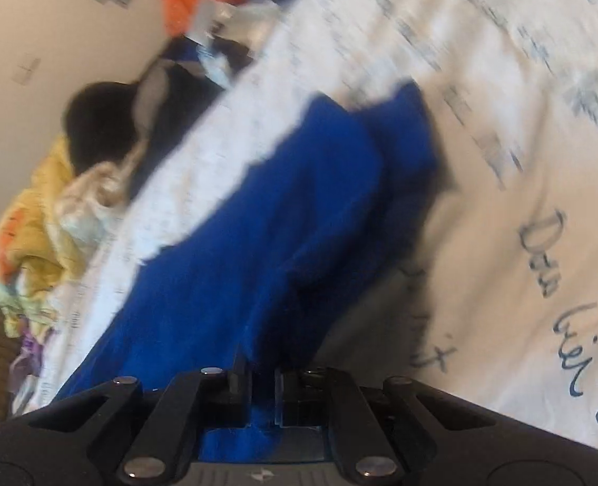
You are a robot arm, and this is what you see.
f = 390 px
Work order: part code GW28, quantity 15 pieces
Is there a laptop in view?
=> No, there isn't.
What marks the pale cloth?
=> Dark handwriting-style lettering
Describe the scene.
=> A black gripper is at the bottom edge, with blue fabric between its jaws. The fabric lies on a pale cloth surface with dark writing on it. More clothes or fabrics in yellow, black and other colours are piled at the upper left.
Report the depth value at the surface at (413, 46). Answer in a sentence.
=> Judging by eye, the surface at (413, 46) is 27.2 cm from the camera.
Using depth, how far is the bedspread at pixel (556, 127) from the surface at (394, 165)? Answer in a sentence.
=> From the bedspread at pixel (556, 127) to the surface at (394, 165) it is 9.4 cm.
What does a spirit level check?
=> It checks whether a surface is perfectly horizontal or vertical.
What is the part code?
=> GW28
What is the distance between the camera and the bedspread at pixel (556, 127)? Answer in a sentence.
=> The camera sees the bedspread at pixel (556, 127) at a depth of 15.8 cm.
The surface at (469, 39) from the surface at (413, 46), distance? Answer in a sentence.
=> The distance of the surface at (469, 39) from the surface at (413, 46) is about 5.3 cm.
